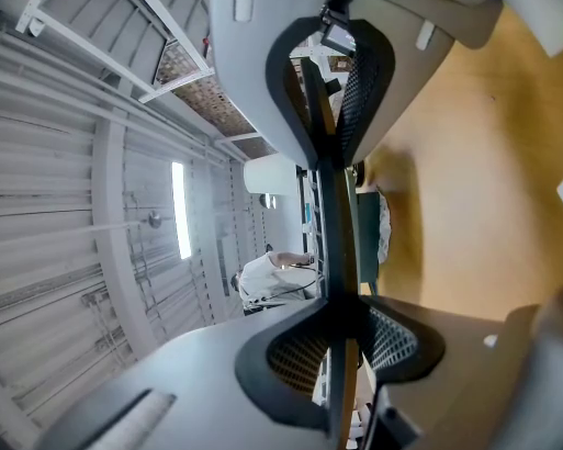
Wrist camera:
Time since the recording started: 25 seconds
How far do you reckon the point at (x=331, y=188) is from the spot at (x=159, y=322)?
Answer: 366.6cm
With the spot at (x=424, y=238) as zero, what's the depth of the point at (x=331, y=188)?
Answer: -16.4cm
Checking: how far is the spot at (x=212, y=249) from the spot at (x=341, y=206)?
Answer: 448.2cm
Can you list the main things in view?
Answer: In view are black and grey gripper parts, a person in a white top, a lit ceiling light, white ceiling beams and pipes, and a tan surface.
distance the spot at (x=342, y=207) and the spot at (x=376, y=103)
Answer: 6.1cm
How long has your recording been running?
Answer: The recording has been running for 25 seconds.
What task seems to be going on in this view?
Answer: No clear task can be made out, as your gripper doesn't appear to be holding anything while a person is nearby in the background.
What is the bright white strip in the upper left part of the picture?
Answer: It looks like a ceiling light that is switched on.
